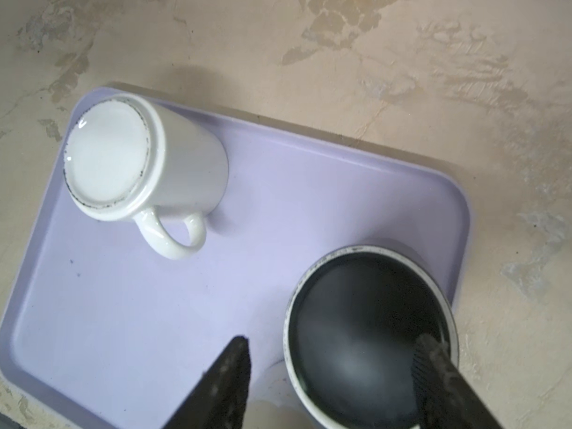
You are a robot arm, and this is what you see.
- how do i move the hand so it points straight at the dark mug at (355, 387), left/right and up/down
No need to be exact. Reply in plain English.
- Translate 12 mm right and 53 mm down.
